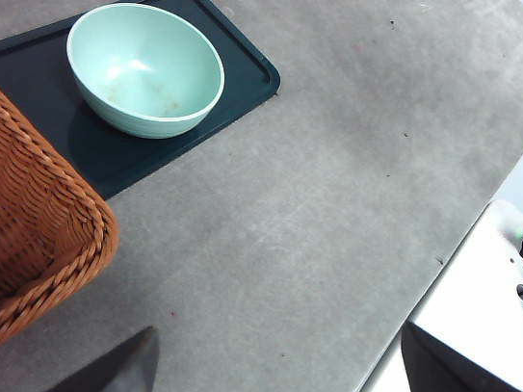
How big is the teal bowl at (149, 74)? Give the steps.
True span ≈ 12.0 cm
Edges: (81, 17), (203, 117)
Apparent span = √((203 - 81)² + (117 - 17)²) = 158 px
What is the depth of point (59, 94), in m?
0.372
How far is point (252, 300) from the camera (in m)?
0.361
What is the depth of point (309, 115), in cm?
47.9
